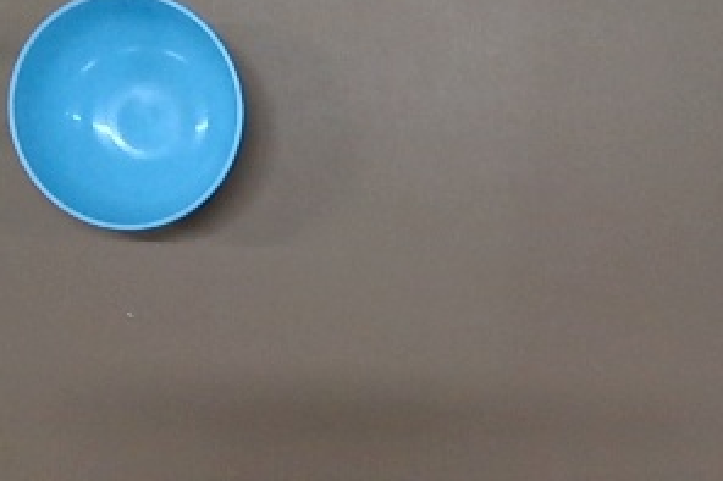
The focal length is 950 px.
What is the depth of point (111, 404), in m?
0.609
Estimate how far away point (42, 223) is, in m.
0.597
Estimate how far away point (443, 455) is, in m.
0.607
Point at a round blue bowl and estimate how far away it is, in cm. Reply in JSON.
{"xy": [123, 96], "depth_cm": 57.2}
